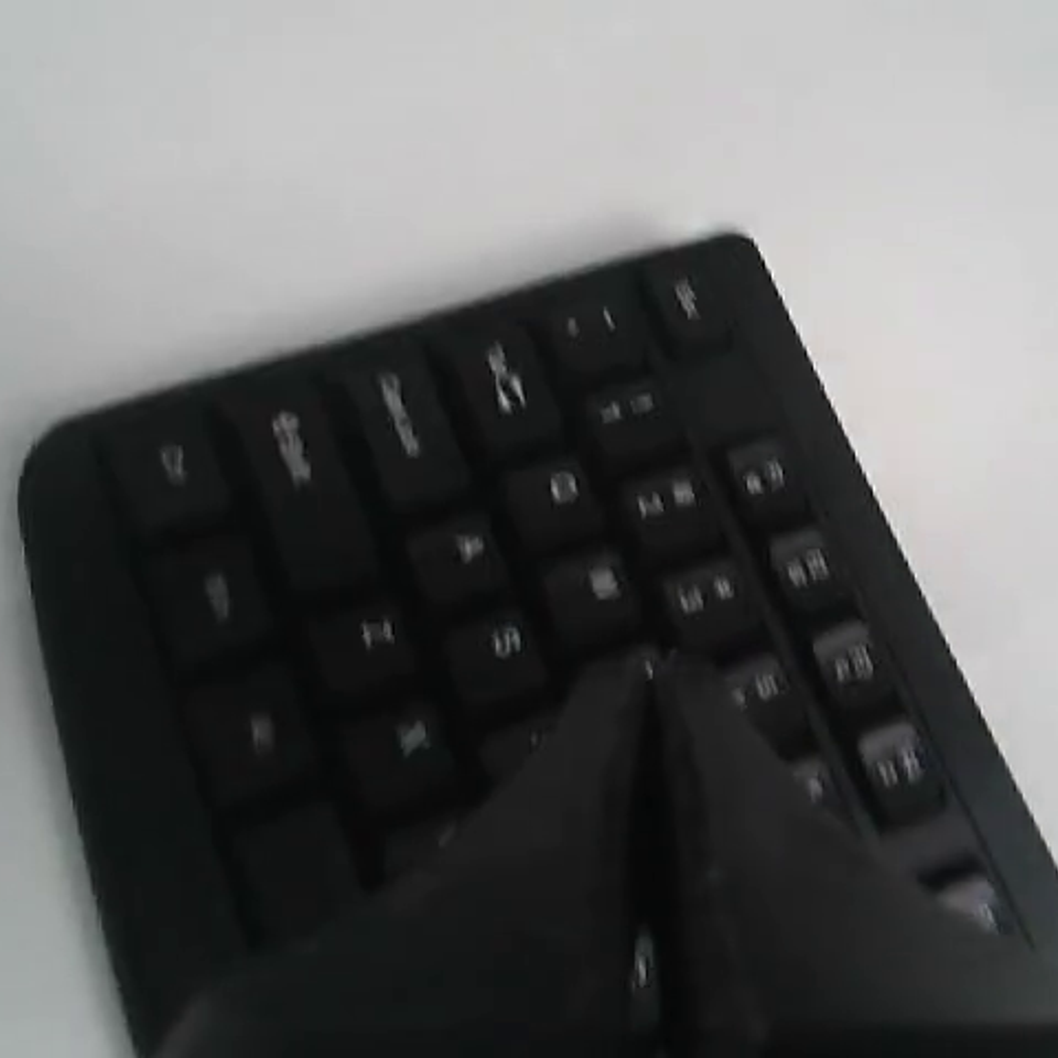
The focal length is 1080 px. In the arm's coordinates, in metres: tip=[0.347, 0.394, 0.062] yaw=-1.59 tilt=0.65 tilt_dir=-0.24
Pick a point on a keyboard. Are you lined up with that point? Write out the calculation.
Keyboard: at (329, 571)
Going straight down, the gripper lands at: (560, 788)
Offset right in the image ~ -0.042 m
Offset up in the image ~ 0.033 m
Image right, in the arm's axes = (cos(yaw), sin(yaw)) = (cos(-1.59), sin(-1.59)) = (-0.019, -1.000)
Image up, in the arm's axes = (-sin(yaw), cos(yaw)) = (1.000, -0.019)
Move = offset right * image right + offset up * image up = -0.042 * (-0.019, -1.000) + 0.033 * (1.000, -0.019) = (0.034, 0.041) m
Target = tip + move = (0.347, 0.394) + (0.034, 0.041) = (0.381, 0.435) m
Length of the move = sqrt(0.034**2 + 0.041**2) = 0.053 m
Lined up (within 0.02 m)? 0.053 >= 0.02, so no
